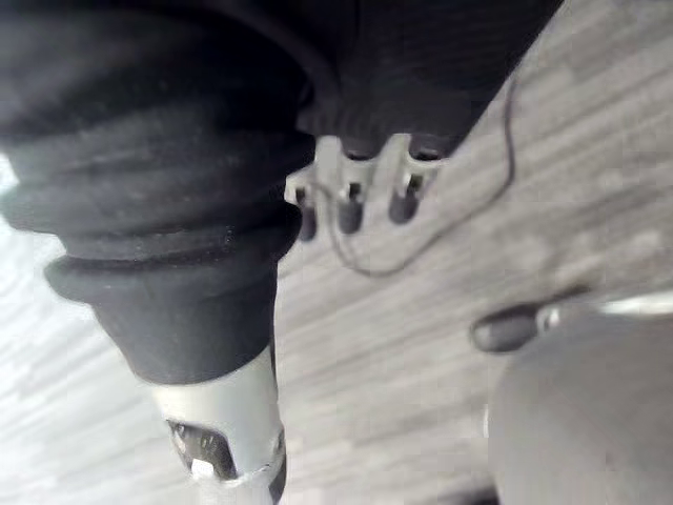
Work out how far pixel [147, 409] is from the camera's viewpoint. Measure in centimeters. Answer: 76.6
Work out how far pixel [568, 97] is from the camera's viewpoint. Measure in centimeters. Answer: 46.7
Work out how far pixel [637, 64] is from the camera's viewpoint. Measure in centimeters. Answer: 43.5
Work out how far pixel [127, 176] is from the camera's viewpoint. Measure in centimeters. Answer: 4.1
